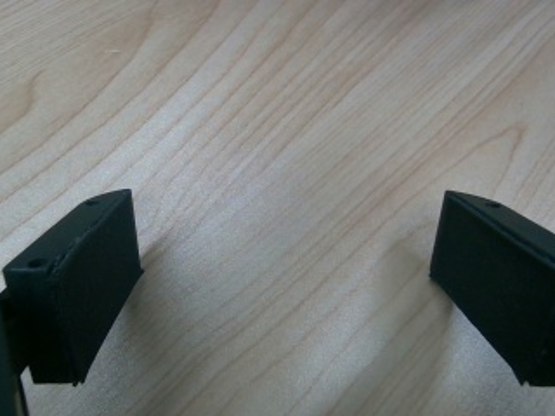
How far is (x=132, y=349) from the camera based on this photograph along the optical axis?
9.2 centimetres

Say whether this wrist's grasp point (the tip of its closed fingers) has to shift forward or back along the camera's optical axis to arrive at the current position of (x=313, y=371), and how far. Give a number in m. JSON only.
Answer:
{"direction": "back", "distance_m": 0.021}

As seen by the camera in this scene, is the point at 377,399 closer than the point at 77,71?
Yes

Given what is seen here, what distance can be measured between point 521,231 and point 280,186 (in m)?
0.063

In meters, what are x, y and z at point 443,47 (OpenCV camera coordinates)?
(0.063, -0.061, 0.147)

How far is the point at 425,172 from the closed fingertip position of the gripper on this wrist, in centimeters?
4.8

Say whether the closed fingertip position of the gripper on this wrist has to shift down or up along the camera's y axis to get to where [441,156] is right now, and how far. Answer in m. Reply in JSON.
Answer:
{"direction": "up", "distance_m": 0.024}

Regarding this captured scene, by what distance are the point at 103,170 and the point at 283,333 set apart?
0.240 ft

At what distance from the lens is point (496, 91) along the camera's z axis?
138mm

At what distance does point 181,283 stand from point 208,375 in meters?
0.024

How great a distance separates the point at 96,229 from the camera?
2.75 inches

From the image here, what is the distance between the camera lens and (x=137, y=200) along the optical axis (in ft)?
0.362

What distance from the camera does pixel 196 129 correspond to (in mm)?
123

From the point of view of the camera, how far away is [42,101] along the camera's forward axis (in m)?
0.125

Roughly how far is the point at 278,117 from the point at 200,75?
0.033 meters

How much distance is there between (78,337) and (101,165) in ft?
0.219

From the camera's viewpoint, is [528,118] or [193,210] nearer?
[193,210]

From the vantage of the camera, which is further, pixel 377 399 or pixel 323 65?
pixel 323 65

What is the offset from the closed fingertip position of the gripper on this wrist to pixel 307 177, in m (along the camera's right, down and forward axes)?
(0.007, -0.017, 0.003)

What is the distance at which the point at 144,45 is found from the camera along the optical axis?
0.456 ft

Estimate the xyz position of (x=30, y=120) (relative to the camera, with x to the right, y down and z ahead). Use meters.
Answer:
(-0.083, -0.030, 0.121)

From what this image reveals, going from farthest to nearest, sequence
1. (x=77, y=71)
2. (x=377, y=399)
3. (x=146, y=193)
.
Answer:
(x=77, y=71)
(x=146, y=193)
(x=377, y=399)

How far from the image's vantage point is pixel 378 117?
0.130 meters

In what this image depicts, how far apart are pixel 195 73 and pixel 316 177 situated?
0.195ft

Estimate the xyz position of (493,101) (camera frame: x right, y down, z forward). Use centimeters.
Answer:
(7.5, -3.7, 13.6)

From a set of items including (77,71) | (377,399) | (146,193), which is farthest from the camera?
(77,71)

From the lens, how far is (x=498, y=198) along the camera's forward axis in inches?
4.65
